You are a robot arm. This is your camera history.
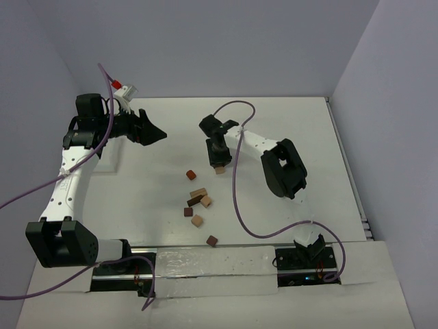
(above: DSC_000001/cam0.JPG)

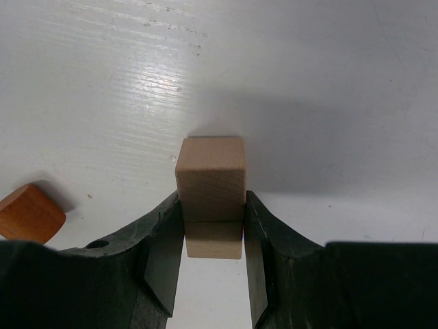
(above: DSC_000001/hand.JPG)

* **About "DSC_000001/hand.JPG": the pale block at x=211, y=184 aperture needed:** 0.029 meters
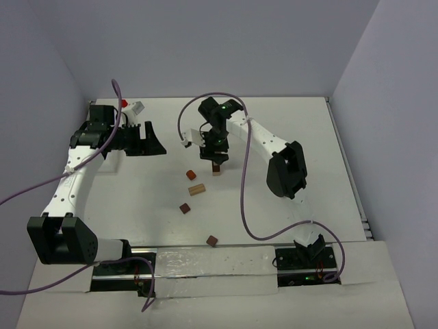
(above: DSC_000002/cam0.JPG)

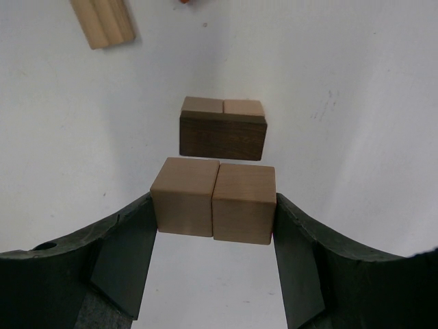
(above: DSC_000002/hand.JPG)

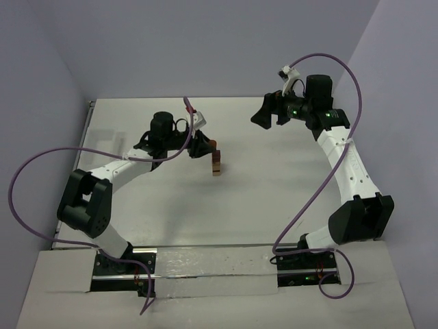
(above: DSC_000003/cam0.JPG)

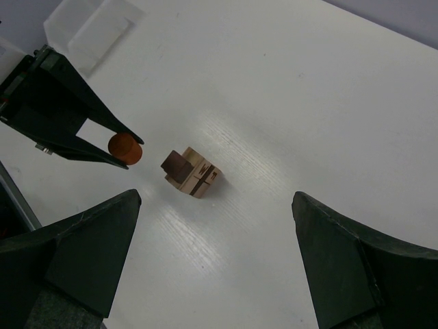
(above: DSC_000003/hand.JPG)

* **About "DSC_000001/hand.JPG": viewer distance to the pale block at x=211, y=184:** 0.117 meters
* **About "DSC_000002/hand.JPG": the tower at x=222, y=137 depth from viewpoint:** 0.188 meters
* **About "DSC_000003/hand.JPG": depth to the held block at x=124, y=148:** 0.295 meters
